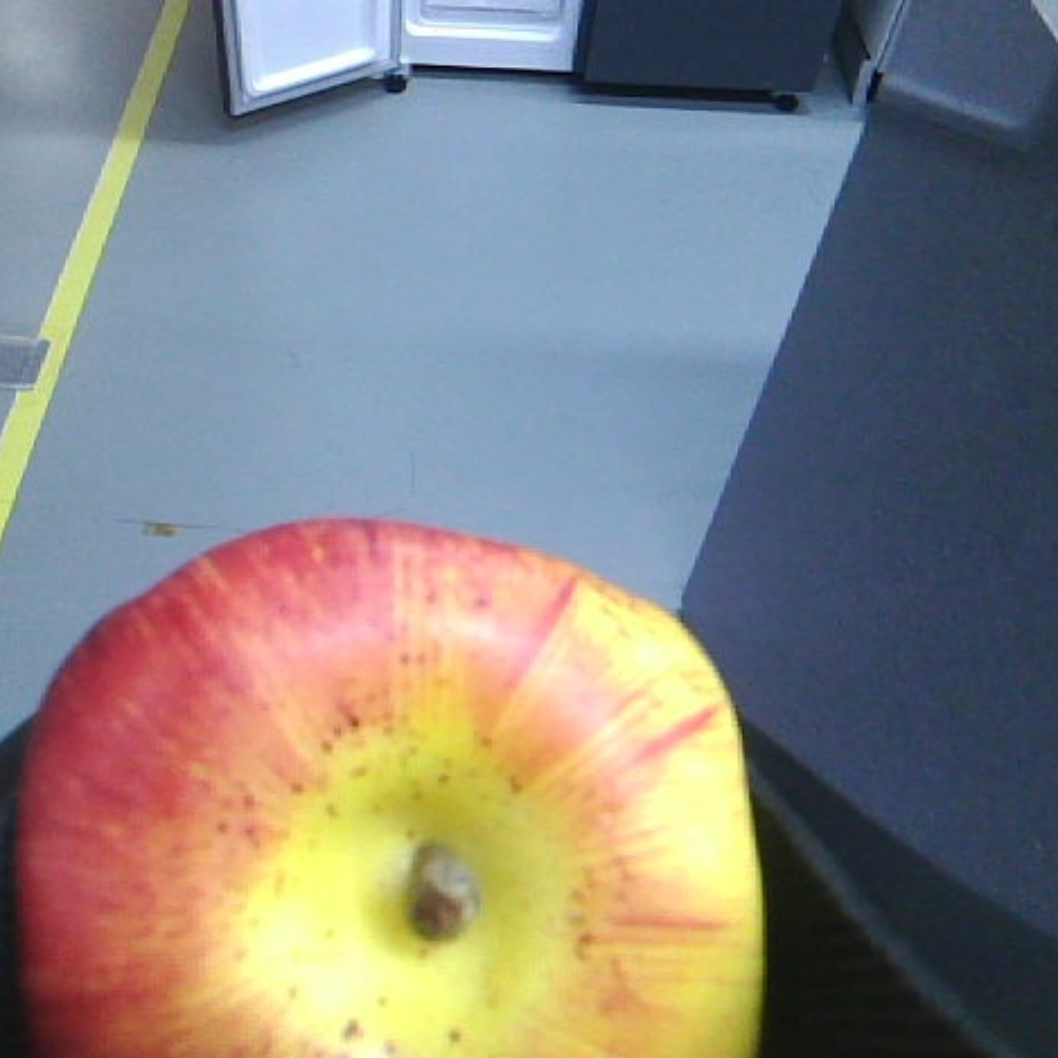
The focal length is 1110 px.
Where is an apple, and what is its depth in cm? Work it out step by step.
Location: (384, 795)
Opposite edges: (21, 800), (747, 800)
Size in the image = 747 - 21 = 726 px
True size ≈ 5.8 cm
Distance = focal length * true size / size in the image = 1110 * 5.8 / 726 = 8.9 cm
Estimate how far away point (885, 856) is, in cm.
8.7
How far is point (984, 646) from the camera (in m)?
0.719
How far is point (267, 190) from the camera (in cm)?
209.3
